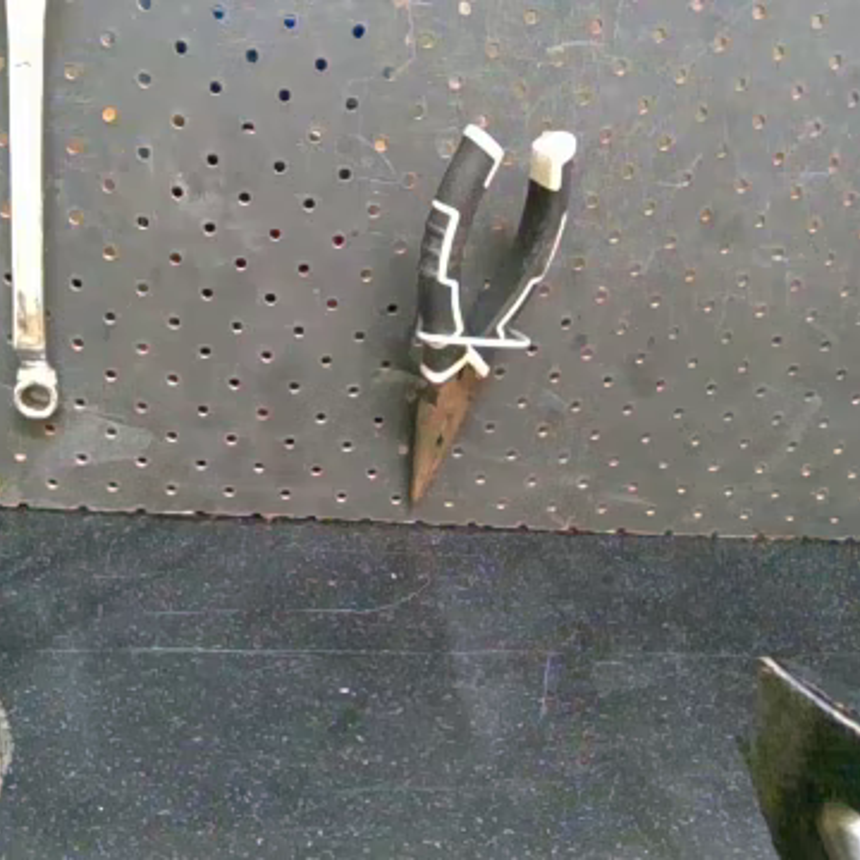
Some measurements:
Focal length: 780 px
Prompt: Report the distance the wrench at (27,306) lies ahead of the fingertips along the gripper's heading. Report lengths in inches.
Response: 8.7 inches

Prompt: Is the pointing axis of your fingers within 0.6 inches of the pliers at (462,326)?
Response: No

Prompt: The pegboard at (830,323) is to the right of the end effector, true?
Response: Yes

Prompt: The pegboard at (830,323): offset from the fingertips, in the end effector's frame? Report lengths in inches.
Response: Right: 8.0 inches, down: 1.6 inches, forward: 11.2 inches

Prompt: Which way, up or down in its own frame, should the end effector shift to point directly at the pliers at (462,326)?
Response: Down

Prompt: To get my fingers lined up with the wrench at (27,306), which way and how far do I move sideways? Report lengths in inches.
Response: Left: 5.7 inches

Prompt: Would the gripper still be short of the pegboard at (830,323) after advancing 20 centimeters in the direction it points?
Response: Yes

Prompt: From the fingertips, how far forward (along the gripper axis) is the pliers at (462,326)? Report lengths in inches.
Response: 8.8 inches

